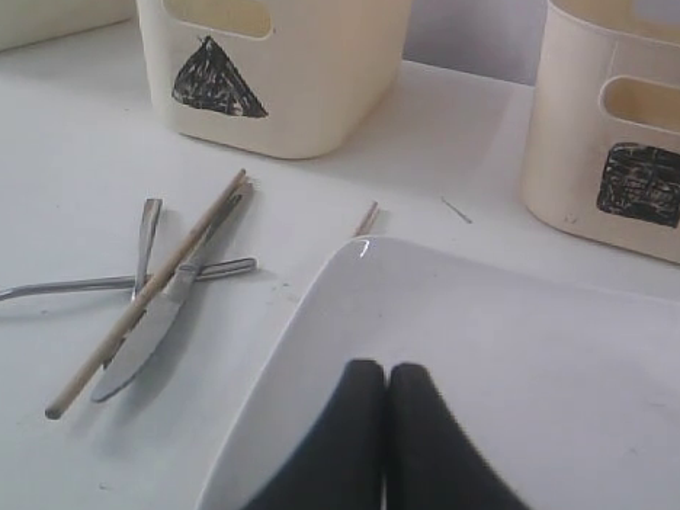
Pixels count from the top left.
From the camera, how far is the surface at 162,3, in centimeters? Depth: 49.5 cm.
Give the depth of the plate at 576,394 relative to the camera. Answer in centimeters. Around 36.0 cm.
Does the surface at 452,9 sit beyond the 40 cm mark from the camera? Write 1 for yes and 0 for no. 1
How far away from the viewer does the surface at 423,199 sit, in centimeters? Somewhere near 51.6 cm.
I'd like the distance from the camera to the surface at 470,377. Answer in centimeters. It's about 36.6 cm away.
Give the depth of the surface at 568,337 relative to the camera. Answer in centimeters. About 39.4 cm from the camera.
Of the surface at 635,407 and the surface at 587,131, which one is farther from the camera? The surface at 587,131 lies farther out.
